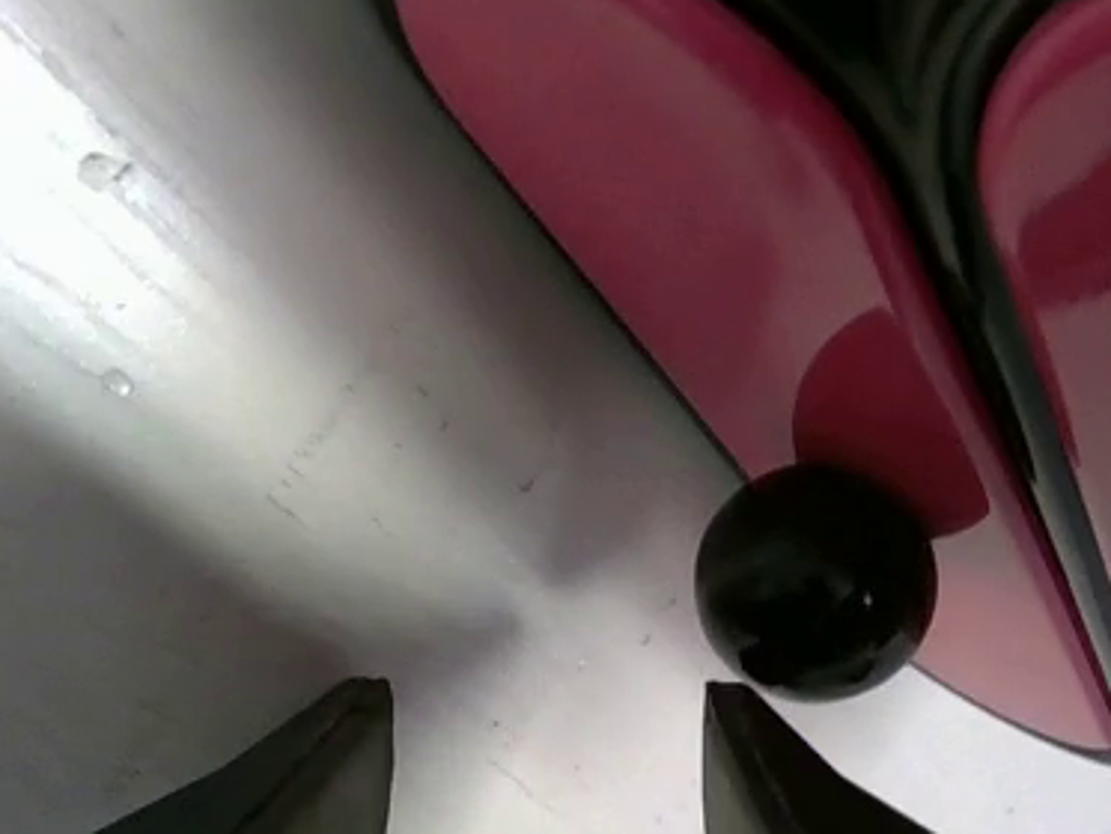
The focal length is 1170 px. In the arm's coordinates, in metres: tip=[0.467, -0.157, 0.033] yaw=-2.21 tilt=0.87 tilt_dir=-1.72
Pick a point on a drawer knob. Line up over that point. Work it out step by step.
Drawer knob: at (814, 579)
Spot straight below the gripper: (452, 653)
Offset right in the image ≈ 0.019 m
Offset up in the image ≈ 0.022 m
Image right, in the arm's axes = (cos(yaw), sin(yaw)) = (cos(-2.21), sin(-2.21)) = (-0.597, -0.803)
Image up, in the arm's axes = (-sin(yaw), cos(yaw)) = (0.803, -0.597)
Move = offset right × image right + offset up × image up = 0.019 × (-0.597, -0.803) + 0.022 × (0.803, -0.597) = (0.006, -0.028) m
Target = tip + move = (0.467, -0.157) + (0.006, -0.028) = (0.473, -0.185) m
Length of the move = √(0.006² + (-0.028)²) = 0.029 m
Already lined up (within 0.02 m)? 0.029 ≥ 0.02, so no
